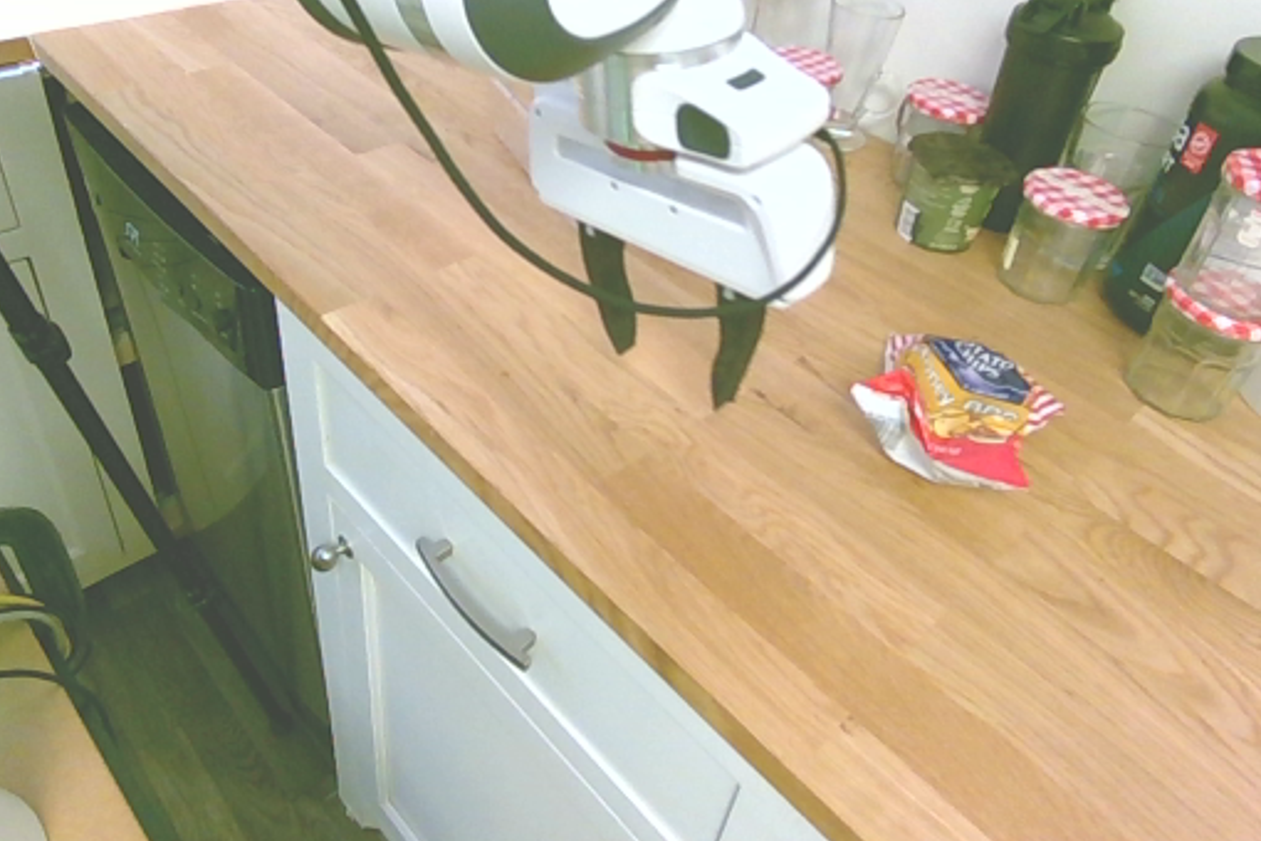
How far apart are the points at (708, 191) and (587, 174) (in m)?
0.090
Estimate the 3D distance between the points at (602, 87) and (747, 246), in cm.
10.6
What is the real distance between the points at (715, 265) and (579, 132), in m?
0.110
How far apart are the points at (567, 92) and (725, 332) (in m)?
0.161
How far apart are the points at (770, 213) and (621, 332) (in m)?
0.189
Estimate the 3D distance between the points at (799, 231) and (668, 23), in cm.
11.5
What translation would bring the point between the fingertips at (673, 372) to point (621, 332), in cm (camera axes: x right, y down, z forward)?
-3.2, -2.5, 1.5
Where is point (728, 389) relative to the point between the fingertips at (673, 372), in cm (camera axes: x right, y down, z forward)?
2.8, 0.8, -4.3
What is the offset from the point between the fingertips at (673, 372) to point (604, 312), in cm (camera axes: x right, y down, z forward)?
-4.3, -3.7, 0.8
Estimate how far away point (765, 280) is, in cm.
48.6
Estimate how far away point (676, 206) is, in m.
0.512
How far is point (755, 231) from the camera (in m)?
0.477
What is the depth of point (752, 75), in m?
0.464
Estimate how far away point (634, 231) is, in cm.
54.7
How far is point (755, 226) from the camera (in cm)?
47.5
